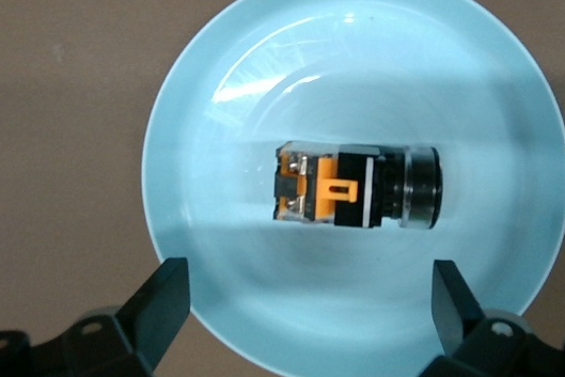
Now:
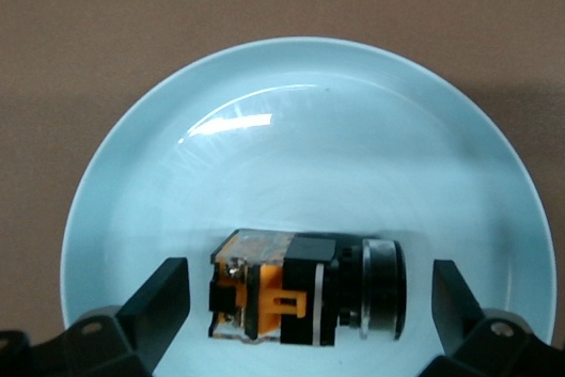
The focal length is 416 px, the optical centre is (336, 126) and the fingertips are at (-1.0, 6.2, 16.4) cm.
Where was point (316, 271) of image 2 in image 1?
[367, 163]
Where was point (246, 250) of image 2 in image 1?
[303, 149]
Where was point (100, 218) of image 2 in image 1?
[172, 131]
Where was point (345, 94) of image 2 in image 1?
[388, 21]
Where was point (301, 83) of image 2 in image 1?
[349, 11]
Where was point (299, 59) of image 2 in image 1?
out of view
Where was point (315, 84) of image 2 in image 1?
[361, 12]
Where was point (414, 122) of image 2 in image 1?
[450, 47]
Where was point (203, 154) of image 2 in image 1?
[260, 75]
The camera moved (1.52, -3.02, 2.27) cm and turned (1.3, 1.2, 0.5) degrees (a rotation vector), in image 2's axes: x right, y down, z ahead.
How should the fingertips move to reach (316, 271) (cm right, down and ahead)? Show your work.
In image 1: (367, 163)
Lens distortion: small
Without the rotation = (367, 163) rotated by (-1.3, -1.2, -0.5) degrees = (359, 172)
Parallax in y = 172 - 271 = -99 px
Pixels from centre = 172 - 126 = 46 px
Depth = (focal length * move down - pixels from centre * move ahead) / parallax = (416 * (-3.02) - 46 * 2.27) / (-99) = (-1256.32 - 104.42) / (-99) = -1360.74 / (-99) = 13.7 cm
Right of the camera = (x - centre x) * depth / focal length = (316 - 336) * 13.7 / 416 = -0.7 cm
Down from the camera = (y - centre y) * depth / focal length = (271 - 126) * 13.7 / 416 = 4.8 cm
From the fingertips = (right, down, depth) - fingertips = (-0.7, 4.8, 13.7) - (-1.0, 6.2, 16.4) = (0.3, -1.4, -2.7) cm
Between the fingers? maybe
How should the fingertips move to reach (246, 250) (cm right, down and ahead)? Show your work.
In image 1: (303, 149)
Lens distortion: small
Without the rotation = (303, 149) rotated by (-1.3, -1.2, -0.5) degrees = (294, 159)
Parallax in y = 159 - 250 = -91 px
Pixels from centre = 159 - 126 = 33 px
Depth = (focal length * move down - pixels from centre * move ahead) / parallax = (416 * (-3.02) - 33 * 2.27) / (-91) = (-1256.32 - 74.91) / (-91) = -1331.23 / (-91) = 14.6 cm
Right of the camera = (x - centre x) * depth / focal length = (246 - 336) * 14.6 / 416 = -3.2 cm
Down from the camera = (y - centre y) * depth / focal length = (250 - 126) * 14.6 / 416 = 4.4 cm
From the fingertips = (right, down, depth) - fingertips = (-3.2, 4.4, 14.6) - (-1.0, 6.2, 16.4) = (-2.2, -1.8, -1.8) cm
Between the fingers? no
